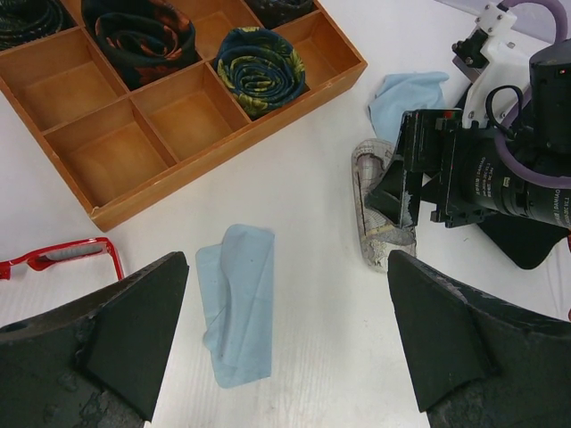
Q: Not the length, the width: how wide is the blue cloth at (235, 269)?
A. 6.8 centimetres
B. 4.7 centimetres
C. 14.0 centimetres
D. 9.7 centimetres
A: A
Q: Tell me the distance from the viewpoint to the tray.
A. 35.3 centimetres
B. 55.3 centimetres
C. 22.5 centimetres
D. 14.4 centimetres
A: A
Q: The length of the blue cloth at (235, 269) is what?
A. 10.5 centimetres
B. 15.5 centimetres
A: B
